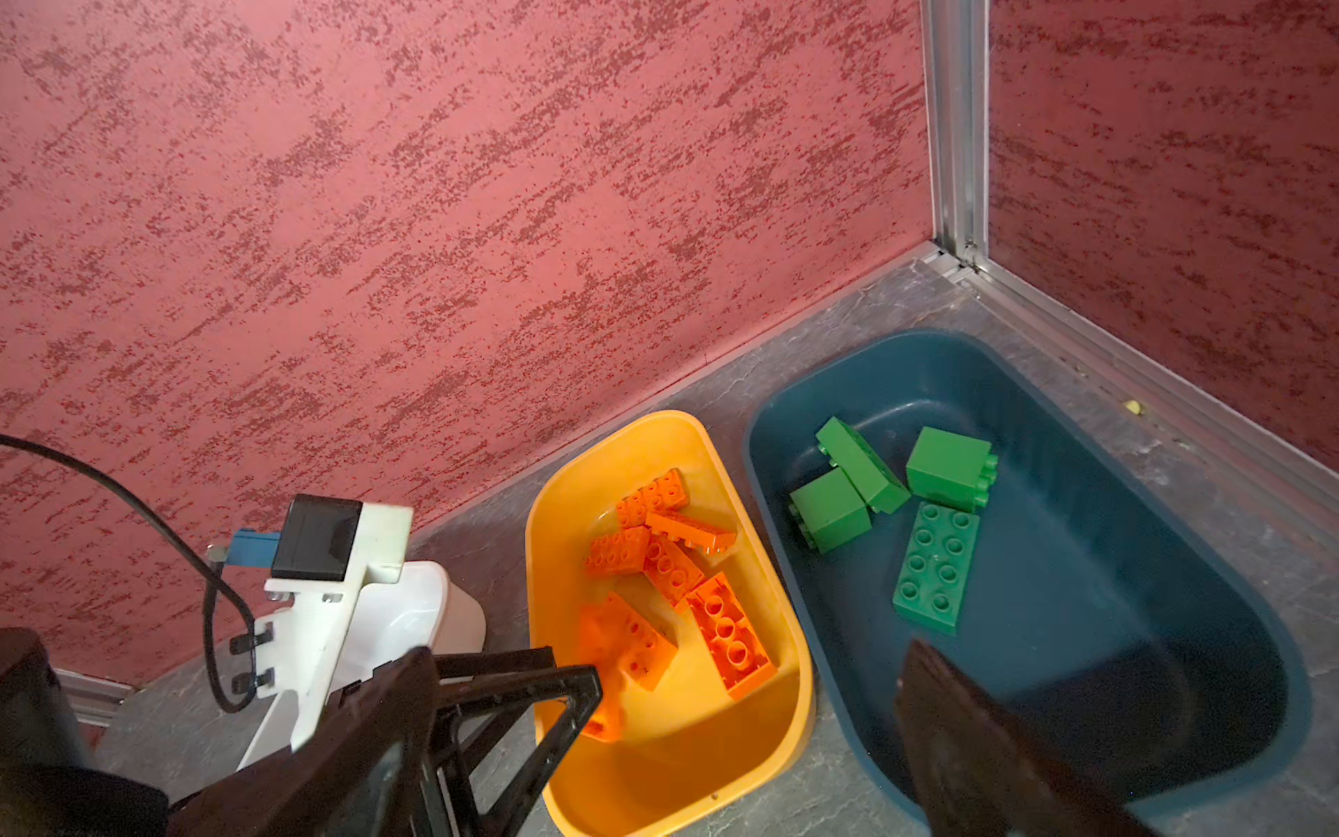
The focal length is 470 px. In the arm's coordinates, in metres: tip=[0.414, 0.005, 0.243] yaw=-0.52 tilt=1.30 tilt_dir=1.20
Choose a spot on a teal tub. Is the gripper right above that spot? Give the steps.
Teal tub: pixel (1086, 652)
Spot straight below the gripper: (872, 819)
Error right in the image ≈ 0.122 m
Error up in the image ≈ 0.053 m
Image right, in the arm's axes = (cos(yaw), sin(yaw)) = (cos(-0.52), sin(-0.52)) = (0.868, -0.497)
Image up, in the arm's axes = (-sin(yaw), cos(yaw)) = (0.497, 0.868)
Move = error right × image right + error up × image up = 0.122 × (0.868, -0.497) + 0.053 × (0.497, 0.868) = (0.132, -0.015) m
Target = tip + move = (0.414, 0.005) + (0.132, -0.015) = (0.546, -0.010) m
Distance to move = √(0.132² + (-0.015)²) = 0.133 m
Lined up (within 0.02 m)? 0.133 ≥ 0.02, so no
